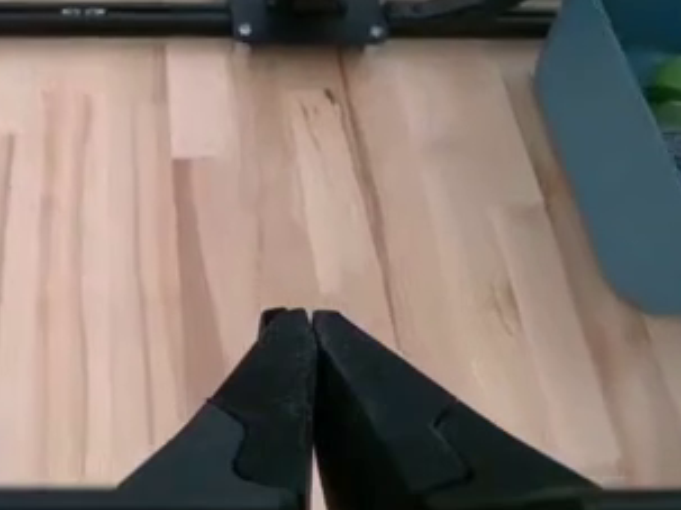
depth at pixel column 412, row 149 = 569 mm
pixel column 320, row 7 camera depth = 574 mm
range to pixel column 25, row 167 = 486 mm
camera-nearest of pixel column 405, row 73 and pixel column 228, row 432 = pixel column 228, row 432
point-to-point distance pixel column 309, row 77–pixel column 25, row 167 = 231 mm
